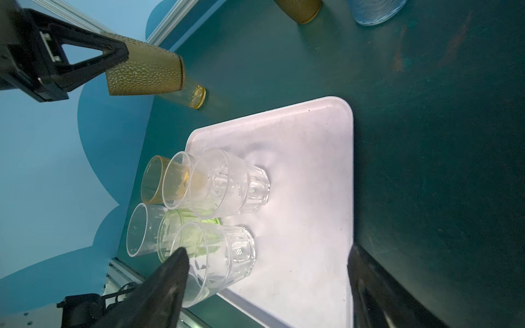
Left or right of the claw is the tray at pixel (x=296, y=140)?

Right, I think.

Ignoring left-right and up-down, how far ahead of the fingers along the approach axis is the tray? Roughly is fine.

Approx. 7 inches.

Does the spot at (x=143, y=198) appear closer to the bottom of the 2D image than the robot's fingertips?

No.

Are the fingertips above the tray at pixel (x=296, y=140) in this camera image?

No.

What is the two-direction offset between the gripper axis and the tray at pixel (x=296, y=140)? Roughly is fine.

It's 2 inches to the right and 1 inch down.

